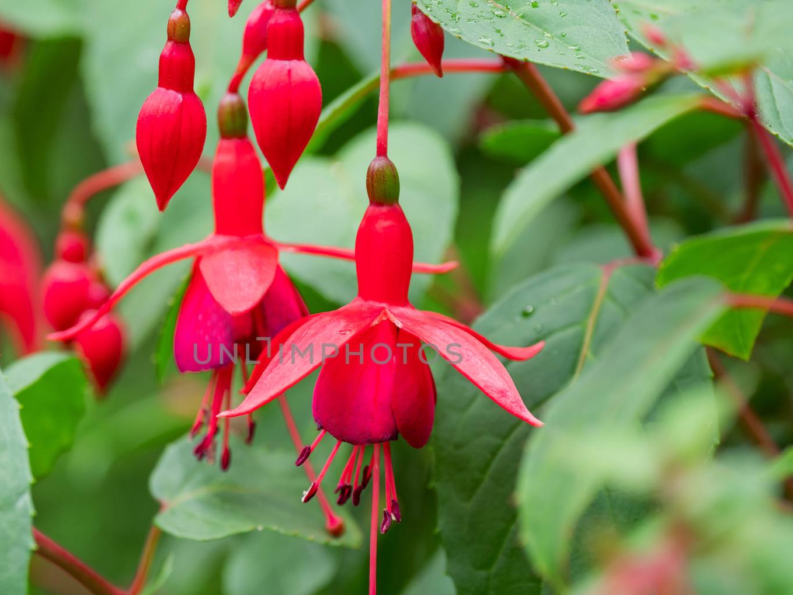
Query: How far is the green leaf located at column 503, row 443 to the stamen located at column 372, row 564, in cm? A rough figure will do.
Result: 3 cm
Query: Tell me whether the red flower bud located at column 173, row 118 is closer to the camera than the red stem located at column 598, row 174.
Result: yes
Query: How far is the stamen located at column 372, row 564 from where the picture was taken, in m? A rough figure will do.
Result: 0.19 m
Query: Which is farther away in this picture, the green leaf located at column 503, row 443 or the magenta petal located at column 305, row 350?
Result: the green leaf
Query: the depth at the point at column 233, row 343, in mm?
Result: 200 mm
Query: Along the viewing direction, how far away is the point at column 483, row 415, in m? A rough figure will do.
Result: 0.21 m
